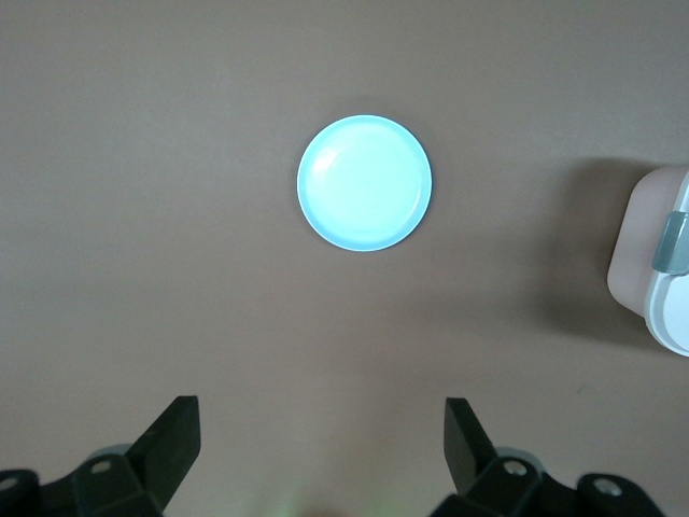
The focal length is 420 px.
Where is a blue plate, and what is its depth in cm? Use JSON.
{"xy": [364, 169], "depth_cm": 58.4}
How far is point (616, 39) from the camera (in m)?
0.541
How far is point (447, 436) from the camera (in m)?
0.150
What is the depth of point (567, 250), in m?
0.593
